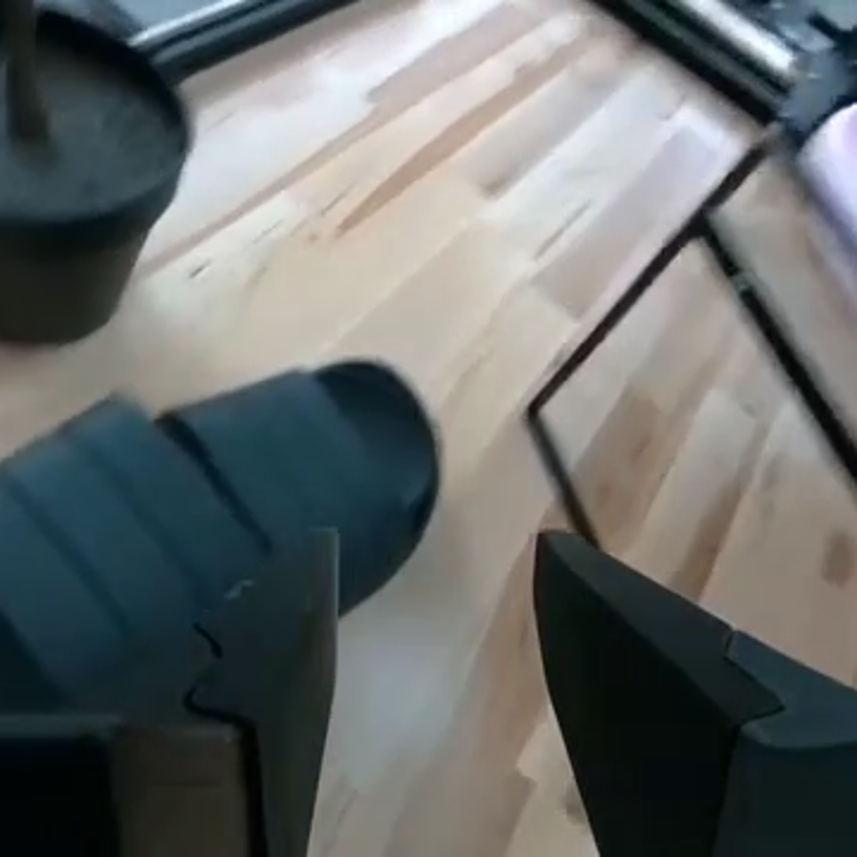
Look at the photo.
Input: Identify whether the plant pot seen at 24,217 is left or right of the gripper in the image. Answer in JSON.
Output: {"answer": "left"}
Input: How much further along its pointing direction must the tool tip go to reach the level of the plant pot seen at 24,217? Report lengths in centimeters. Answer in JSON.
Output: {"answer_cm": 17}
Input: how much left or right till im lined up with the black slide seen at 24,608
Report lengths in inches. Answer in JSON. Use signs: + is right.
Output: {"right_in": -4}
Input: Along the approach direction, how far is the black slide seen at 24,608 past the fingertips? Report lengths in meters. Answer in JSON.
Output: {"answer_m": 0.08}
